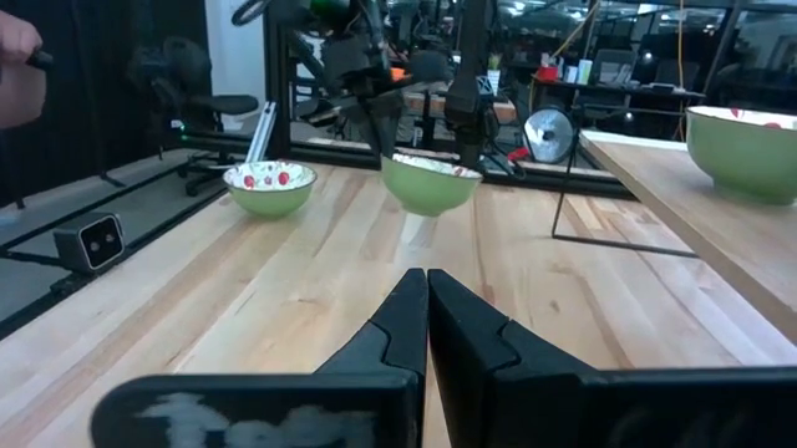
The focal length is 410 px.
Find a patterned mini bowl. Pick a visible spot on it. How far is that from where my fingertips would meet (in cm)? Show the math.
Where the fingertips would meet: at (436, 293), depth ≈ 10.9 cm
Patterned mini bowl: at (258, 197), depth ≈ 49.9 cm
Ahead = object depth − fingertip depth = 49.9 − 10.9 = 39.0 cm
Right of the fingertips ≈ -18.2 cm
Down from the fingertips ≈ -5.2 cm
Distance = √(ahead² + right² + down²) = √(39.0² + (-18.2)² + (-5.2)²) = 43.4 cm
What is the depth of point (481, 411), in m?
0.064
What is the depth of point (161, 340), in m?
0.323
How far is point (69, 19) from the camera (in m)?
2.261
